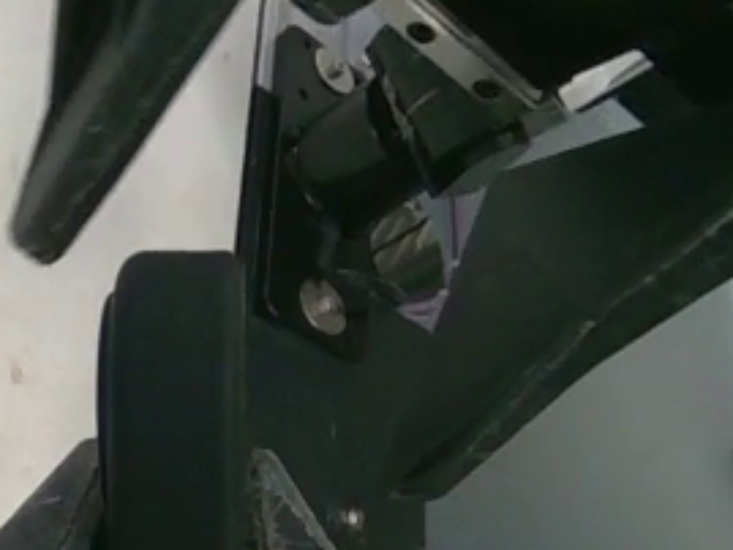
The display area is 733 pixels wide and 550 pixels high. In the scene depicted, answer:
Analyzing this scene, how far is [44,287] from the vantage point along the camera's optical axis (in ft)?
1.532

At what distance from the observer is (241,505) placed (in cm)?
10.3

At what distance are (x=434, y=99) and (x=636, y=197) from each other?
0.311 metres

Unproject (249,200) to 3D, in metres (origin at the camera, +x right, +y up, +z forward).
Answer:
(-0.060, 0.037, 0.585)

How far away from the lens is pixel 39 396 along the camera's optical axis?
441mm

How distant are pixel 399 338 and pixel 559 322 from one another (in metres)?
0.405

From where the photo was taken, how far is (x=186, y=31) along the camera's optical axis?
17.7 centimetres

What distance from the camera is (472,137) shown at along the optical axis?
52.8 cm

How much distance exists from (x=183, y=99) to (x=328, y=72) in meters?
0.107

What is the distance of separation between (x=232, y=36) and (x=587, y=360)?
452mm

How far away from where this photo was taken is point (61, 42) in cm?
20.3

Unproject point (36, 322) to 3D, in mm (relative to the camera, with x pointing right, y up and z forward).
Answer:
(-131, -19, 456)

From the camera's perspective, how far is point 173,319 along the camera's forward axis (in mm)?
106

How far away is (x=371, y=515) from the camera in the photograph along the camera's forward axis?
54.9 cm

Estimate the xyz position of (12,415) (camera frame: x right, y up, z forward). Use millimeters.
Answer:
(-133, -53, 429)

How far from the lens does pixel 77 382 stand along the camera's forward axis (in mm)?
458
